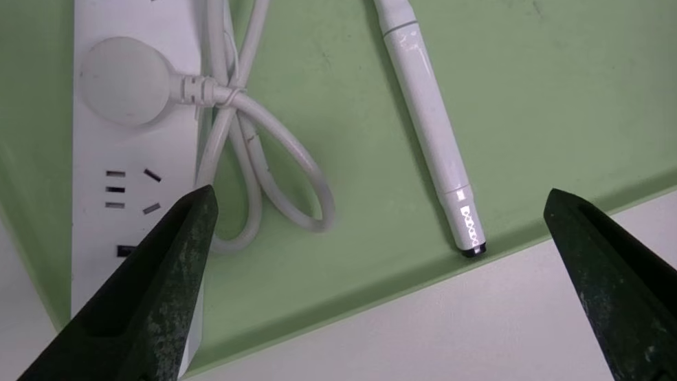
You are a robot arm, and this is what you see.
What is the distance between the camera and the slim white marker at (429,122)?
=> roughly 8.3 in
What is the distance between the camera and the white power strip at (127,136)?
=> roughly 7.0 in
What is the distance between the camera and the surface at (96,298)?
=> roughly 3.2 in
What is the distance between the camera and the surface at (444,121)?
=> roughly 8.4 in
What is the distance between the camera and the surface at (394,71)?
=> roughly 8.7 in
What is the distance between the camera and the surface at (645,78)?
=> roughly 9.4 in
